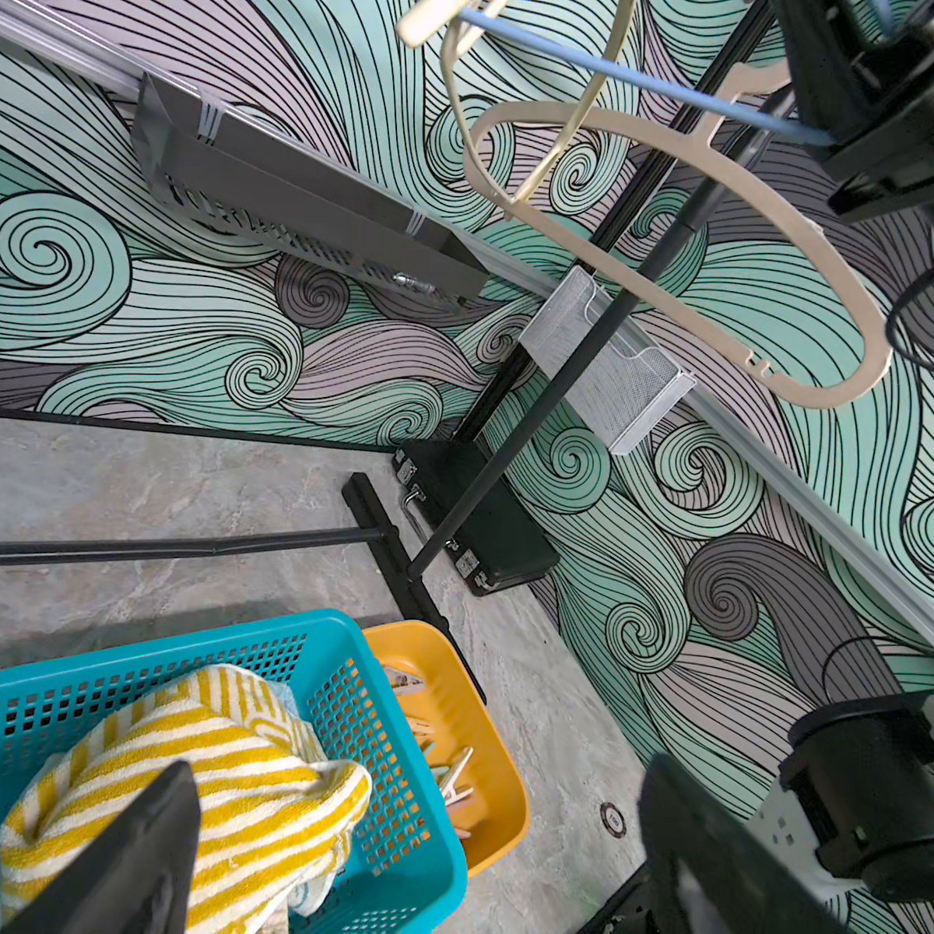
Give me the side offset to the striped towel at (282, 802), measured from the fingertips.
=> Roughly 3.6 in left for the striped towel at (282, 802).
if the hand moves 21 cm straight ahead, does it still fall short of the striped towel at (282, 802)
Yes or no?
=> no
